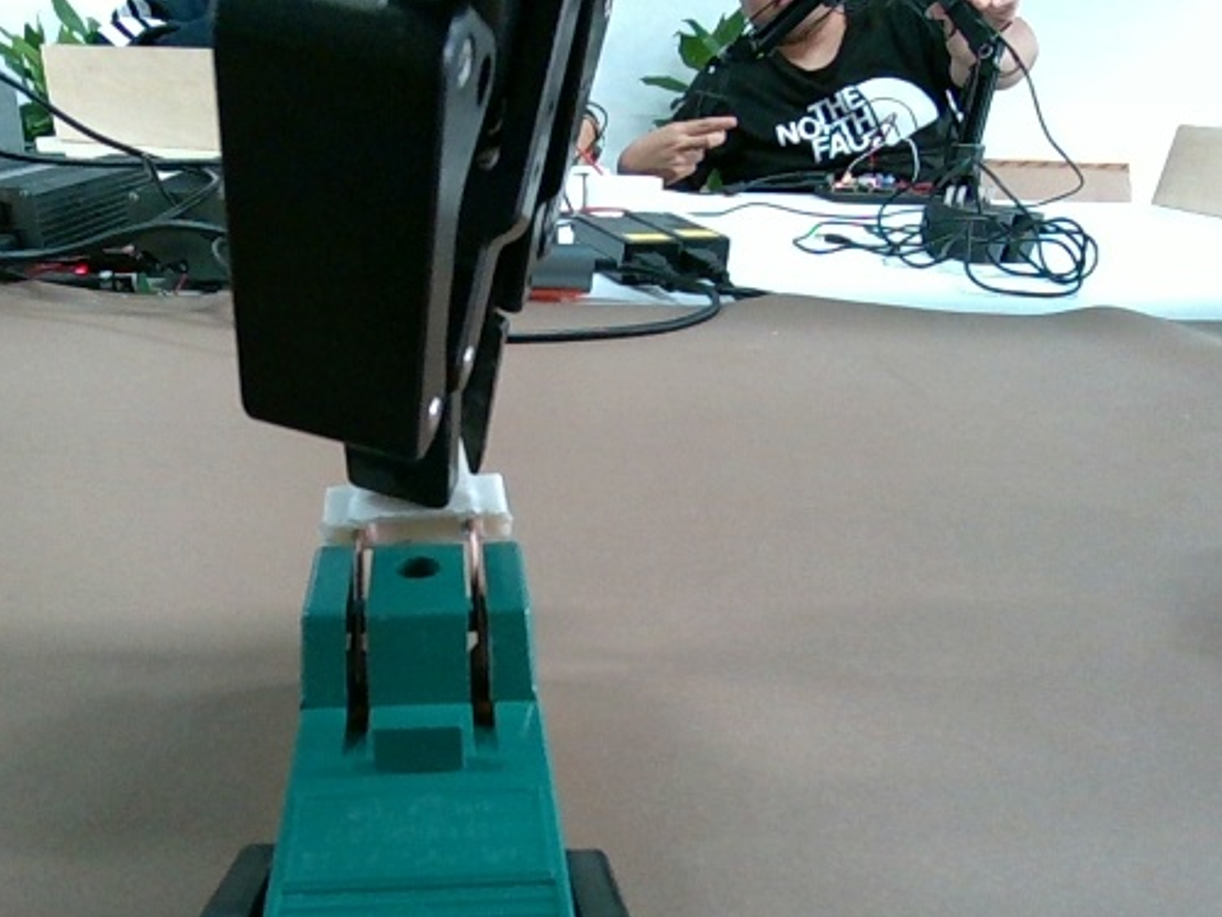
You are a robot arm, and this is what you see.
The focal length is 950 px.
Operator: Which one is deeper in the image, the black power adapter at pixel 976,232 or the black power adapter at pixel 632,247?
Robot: the black power adapter at pixel 976,232
